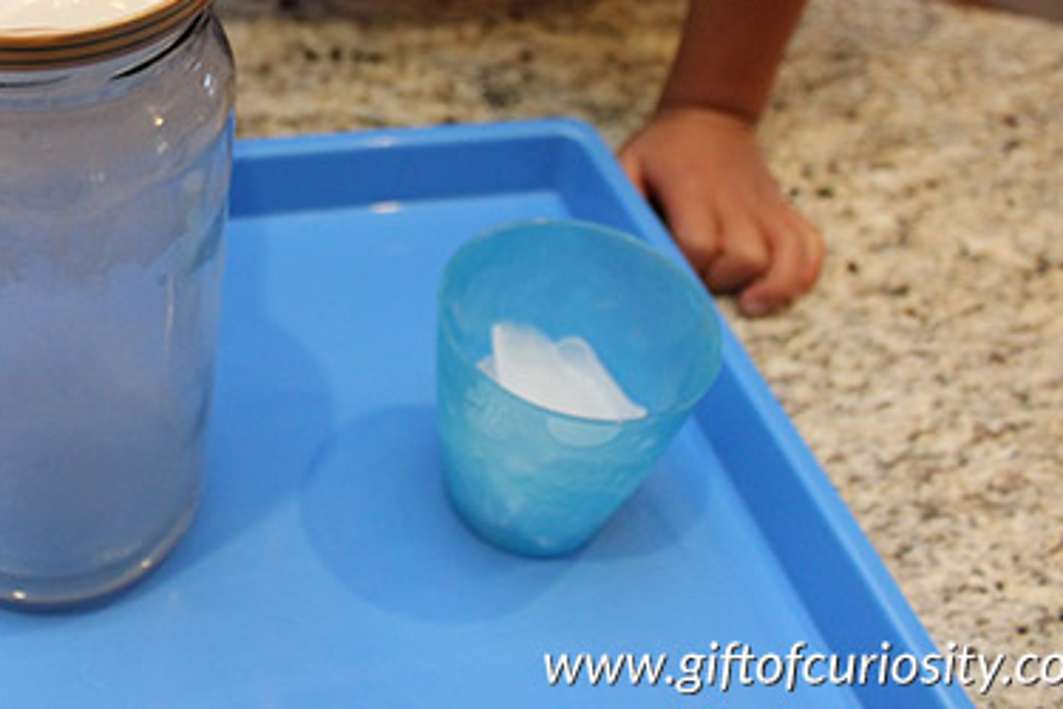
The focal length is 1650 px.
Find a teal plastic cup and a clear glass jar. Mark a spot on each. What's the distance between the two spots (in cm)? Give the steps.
Teal plastic cup: at (548, 446), depth ≈ 43.2 cm
Clear glass jar: at (41, 287), depth ≈ 39.4 cm
Offset across the image ≈ 13.5 cm
Depth offset = 43.2 - 39.4 = 3.8 cm
Straight-line distance = √(offset across the image² + depth offset²) = √(13.5² + 3.8²) = 14.0 cm
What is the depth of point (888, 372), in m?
0.540
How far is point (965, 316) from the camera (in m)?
0.565
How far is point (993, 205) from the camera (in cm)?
61.9
